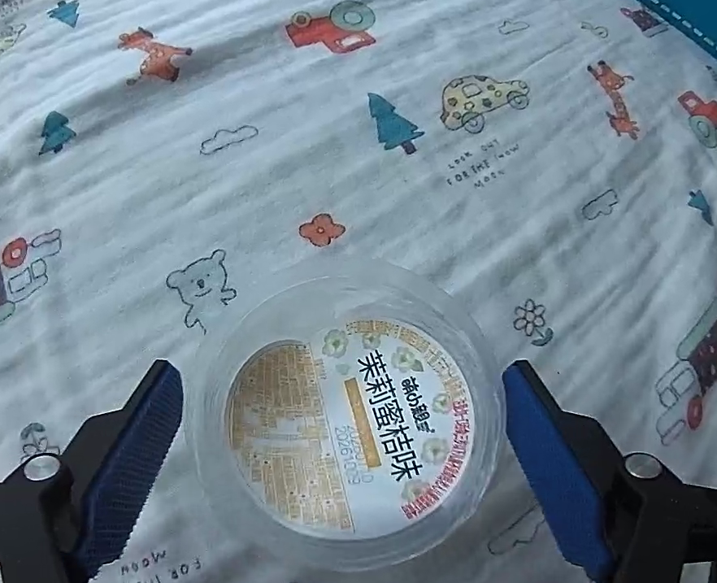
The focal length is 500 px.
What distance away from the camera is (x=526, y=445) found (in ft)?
0.32

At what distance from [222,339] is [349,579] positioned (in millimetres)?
71

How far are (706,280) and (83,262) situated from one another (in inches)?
9.01

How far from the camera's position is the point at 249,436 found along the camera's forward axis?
10.5cm

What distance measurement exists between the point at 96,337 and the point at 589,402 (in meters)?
0.15

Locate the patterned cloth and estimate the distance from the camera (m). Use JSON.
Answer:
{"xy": [257, 107], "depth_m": 0.178}

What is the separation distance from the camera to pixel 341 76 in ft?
0.62

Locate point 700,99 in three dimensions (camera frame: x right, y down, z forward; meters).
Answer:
(0.193, -0.100, 0.216)

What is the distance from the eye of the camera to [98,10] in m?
0.20

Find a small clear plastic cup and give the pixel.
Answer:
(350, 437)

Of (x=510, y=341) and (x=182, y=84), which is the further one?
(x=182, y=84)

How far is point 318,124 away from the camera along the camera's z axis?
0.581 ft

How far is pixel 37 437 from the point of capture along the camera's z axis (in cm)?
11.9

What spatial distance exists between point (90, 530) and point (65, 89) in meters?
0.18

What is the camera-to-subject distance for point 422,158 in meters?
0.17

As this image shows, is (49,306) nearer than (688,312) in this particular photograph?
Yes

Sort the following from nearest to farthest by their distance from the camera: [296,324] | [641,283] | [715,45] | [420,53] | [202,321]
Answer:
[296,324] < [202,321] < [641,283] < [420,53] < [715,45]

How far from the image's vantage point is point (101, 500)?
0.07 metres

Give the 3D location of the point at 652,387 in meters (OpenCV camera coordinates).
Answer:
(0.098, 0.034, 0.146)
